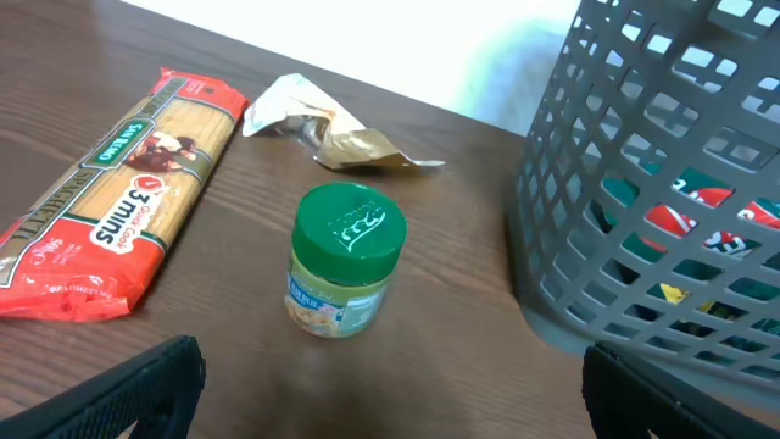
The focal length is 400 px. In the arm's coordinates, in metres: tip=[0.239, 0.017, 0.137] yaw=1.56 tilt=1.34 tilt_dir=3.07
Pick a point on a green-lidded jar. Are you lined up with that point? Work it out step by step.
Green-lidded jar: at (350, 223)
Where the gripper would land if lowered vertically: below the image
Error right in the image ≈ -0.007 m
Error up in the image ≈ 0.121 m
Image right, in the arm's axes = (cos(yaw), sin(yaw)) = (cos(1.56), sin(1.56)) = (0.011, 1.000)
Image up, in the arm's axes = (-sin(yaw), cos(yaw)) = (-1.000, 0.011)
Move = error right · image right + error up · image up = -0.007 · (0.011, 1.000) + 0.121 · (-1.000, 0.011) = (-0.121, -0.006) m
Target = tip + move = (0.239, 0.017) + (-0.121, -0.006) = (0.118, 0.011) m
Distance to move = √((-0.121)² + (-0.006)²) = 0.121 m
Lined up (within 0.02 m)? 0.121 ≥ 0.02, so no
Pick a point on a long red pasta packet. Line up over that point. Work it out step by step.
Long red pasta packet: at (85, 244)
Where the gripper would land if lowered vertically: below the image
Error right in the image ≈ -0.156 m
Error up in the image ≈ 0.117 m
Image right, in the arm's axes = (cos(yaw), sin(yaw)) = (cos(1.56), sin(1.56)) = (0.011, 1.000)
Image up, in the arm's axes = (-sin(yaw), cos(yaw)) = (-1.000, 0.011)
Move = error right · image right + error up · image up = -0.156 · (0.011, 1.000) + 0.117 · (-1.000, 0.011) = (-0.119, -0.155) m
Target = tip + move = (0.239, 0.017) + (-0.119, -0.155) = (0.120, -0.138) m
Distance to move = √((-0.119)² + (-0.155)²) = 0.195 m
Lined up before the move (within 0.02 m)? 0.195 ≥ 0.02, so no
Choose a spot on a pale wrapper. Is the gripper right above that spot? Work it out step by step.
Pale wrapper: at (294, 107)
Where the gripper would land if lowered vertically: below the image
Error right in the image ≈ -0.076 m
Error up in the image ≈ 0.334 m
Image right, in the arm's axes = (cos(yaw), sin(yaw)) = (cos(1.56), sin(1.56)) = (0.011, 1.000)
Image up, in the arm's axes = (-sin(yaw), cos(yaw)) = (-1.000, 0.011)
Move = error right · image right + error up · image up = -0.076 · (0.011, 1.000) + 0.334 · (-1.000, 0.011) = (-0.335, -0.072) m
Target = tip + move = (0.239, 0.017) + (-0.335, -0.072) = (-0.096, -0.055) m
Distance to move = √((-0.335)² + (-0.072)²) = 0.343 m
Lined up (within 0.02 m)? 0.343 ≥ 0.02, so no
